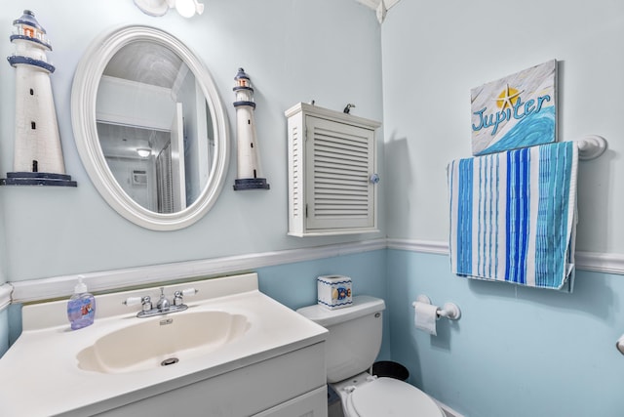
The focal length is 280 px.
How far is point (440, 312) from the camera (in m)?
1.352
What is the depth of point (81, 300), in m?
0.855
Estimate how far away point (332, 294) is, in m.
1.326
